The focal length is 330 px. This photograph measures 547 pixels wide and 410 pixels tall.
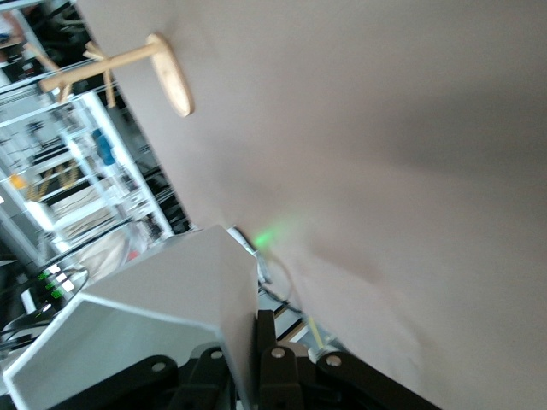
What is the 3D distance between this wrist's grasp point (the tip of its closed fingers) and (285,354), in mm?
50

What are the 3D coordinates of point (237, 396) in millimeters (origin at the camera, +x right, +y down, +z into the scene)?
(-15, 73, 125)

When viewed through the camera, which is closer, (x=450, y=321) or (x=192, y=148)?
(x=450, y=321)

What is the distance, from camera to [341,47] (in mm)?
384

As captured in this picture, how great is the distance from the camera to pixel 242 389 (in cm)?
11.8

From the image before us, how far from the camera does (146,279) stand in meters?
0.155

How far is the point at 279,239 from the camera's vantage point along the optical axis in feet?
2.701

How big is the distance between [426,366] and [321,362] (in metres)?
0.595

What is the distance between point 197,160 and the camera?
1.006 metres

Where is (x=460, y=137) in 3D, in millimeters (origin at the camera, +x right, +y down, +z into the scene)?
(183, -69, 325)

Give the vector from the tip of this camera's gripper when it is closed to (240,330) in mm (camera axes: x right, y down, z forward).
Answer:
(-4, -7, -25)

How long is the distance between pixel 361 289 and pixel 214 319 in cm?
55.2

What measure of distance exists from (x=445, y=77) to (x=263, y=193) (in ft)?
1.659

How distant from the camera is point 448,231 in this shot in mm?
402

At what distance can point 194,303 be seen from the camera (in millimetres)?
138

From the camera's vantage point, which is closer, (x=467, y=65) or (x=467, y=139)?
(x=467, y=65)

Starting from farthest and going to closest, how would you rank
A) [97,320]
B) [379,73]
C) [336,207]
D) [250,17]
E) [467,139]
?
[336,207] > [250,17] > [379,73] > [467,139] > [97,320]

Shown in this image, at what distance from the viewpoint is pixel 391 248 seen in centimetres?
50.6

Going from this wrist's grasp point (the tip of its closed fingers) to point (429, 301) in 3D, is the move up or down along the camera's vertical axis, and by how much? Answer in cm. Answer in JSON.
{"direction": "down", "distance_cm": 8.3}

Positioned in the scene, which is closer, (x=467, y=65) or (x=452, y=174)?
(x=467, y=65)

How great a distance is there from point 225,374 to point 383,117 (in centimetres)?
35.5

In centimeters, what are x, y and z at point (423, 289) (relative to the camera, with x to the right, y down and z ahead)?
(22.1, 12.5, 49.3)

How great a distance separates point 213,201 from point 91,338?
0.933 meters

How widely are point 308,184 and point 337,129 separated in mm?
149

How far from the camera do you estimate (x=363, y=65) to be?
1.223 feet

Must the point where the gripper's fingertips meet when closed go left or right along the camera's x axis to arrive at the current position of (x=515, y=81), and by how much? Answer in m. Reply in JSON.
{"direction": "right", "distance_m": 0.202}

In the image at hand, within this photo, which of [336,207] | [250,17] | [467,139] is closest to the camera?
[467,139]
